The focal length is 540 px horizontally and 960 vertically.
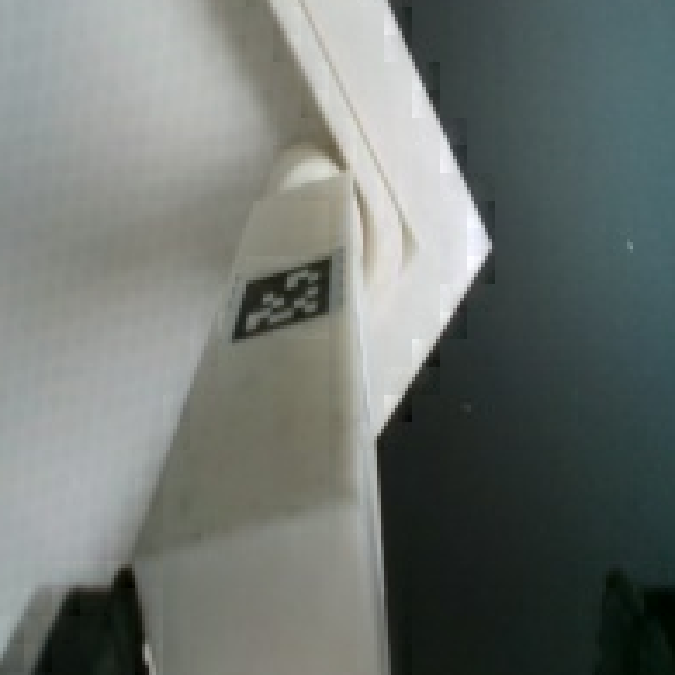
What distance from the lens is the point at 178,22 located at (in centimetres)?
19.0

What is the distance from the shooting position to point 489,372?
0.794 ft

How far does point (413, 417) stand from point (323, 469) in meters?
0.17

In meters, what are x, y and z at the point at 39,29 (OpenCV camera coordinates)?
(-0.099, -0.058, 0.182)

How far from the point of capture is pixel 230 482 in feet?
0.26

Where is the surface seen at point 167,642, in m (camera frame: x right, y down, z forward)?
(-0.023, 0.024, 0.075)

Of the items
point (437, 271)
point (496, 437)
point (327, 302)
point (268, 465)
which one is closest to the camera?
point (268, 465)

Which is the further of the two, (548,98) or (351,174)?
(548,98)

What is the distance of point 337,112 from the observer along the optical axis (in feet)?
0.59

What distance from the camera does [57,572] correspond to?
21.2 cm

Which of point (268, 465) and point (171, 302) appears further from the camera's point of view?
point (171, 302)

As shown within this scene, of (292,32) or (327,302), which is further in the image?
(292,32)

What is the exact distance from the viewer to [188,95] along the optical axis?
194 mm

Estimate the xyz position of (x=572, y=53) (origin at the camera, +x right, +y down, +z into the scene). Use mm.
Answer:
(96, -65, 225)

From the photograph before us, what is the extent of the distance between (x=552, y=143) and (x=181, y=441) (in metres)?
0.19

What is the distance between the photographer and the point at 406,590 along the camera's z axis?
252 mm

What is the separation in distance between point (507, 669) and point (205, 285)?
0.593 feet

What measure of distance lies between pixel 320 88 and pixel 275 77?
0.03 m

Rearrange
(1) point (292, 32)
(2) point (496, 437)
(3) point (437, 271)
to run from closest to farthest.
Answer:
(1) point (292, 32), (3) point (437, 271), (2) point (496, 437)

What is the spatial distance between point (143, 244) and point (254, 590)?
5.70 inches

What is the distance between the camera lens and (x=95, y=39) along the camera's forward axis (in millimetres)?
185

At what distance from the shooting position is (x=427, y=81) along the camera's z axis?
0.21 meters

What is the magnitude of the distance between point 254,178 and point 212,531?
0.14 m
